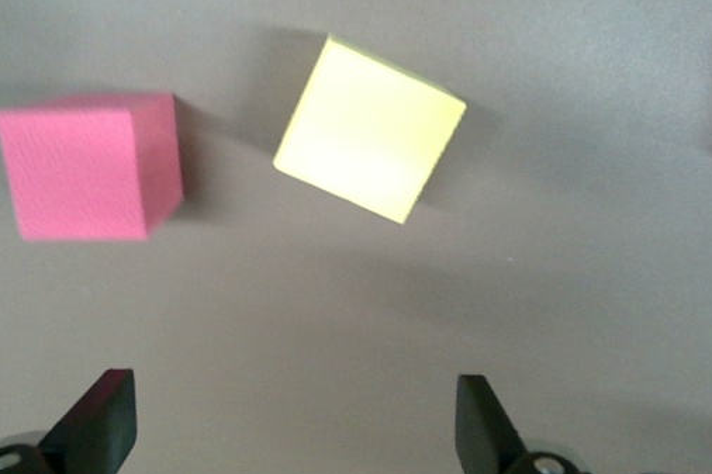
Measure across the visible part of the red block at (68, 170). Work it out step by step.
Physical size: about 8.2 cm
Opposite edges: (8, 177), (180, 160)
Size in pixels = sqrt((180 - 8)^2 + (177 - 160)^2) = 173 px
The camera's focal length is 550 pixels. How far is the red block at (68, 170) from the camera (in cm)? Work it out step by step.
Distance from the camera = focal length * physical size / size in pixels = 550 * 8.2 / 173 = 26.1 cm
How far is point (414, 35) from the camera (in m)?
0.277
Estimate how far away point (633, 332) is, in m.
0.332
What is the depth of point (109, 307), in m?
0.331
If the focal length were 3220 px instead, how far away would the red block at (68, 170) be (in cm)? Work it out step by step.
Distance from the camera = focal length * physical size / size in pixels = 3220 * 8.2 / 173 = 152.6 cm
